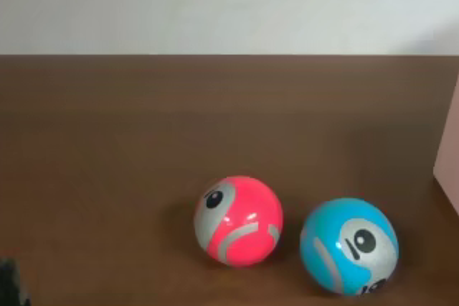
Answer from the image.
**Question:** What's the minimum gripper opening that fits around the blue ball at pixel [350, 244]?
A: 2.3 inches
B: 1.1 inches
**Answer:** A

